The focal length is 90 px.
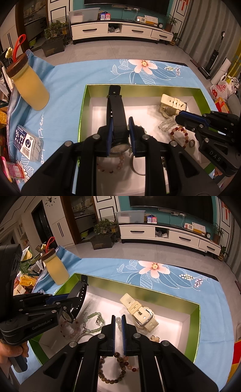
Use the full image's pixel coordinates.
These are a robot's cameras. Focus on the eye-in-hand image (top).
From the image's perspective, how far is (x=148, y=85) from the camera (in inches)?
6.08

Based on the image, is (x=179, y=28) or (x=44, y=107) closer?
(x=44, y=107)

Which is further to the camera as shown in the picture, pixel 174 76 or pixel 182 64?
pixel 182 64

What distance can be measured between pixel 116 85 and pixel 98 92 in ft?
0.124

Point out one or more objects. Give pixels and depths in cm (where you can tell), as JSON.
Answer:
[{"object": "black watch", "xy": [116, 108], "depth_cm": 12.3}, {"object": "green-walled box", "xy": [150, 88], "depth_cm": 16.0}, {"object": "white TV cabinet", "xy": [120, 31], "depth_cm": 133.3}, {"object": "yellow bottle", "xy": [28, 86]}]

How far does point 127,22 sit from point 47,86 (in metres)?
1.579

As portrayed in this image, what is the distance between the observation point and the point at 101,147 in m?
0.069

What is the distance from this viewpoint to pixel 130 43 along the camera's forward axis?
146.8 cm

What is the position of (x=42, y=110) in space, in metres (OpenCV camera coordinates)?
(-0.200, 0.039, 0.170)

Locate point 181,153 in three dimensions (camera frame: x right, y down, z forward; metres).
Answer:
(0.048, 0.046, 0.051)

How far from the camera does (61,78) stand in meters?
0.236

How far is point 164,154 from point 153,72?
0.283 meters

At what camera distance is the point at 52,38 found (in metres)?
1.005

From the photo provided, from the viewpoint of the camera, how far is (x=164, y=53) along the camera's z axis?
144.5 centimetres

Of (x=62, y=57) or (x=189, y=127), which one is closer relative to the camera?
(x=189, y=127)

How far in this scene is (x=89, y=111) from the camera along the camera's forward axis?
0.527ft

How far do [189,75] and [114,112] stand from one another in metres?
0.409

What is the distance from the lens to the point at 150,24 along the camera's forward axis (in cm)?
140.3
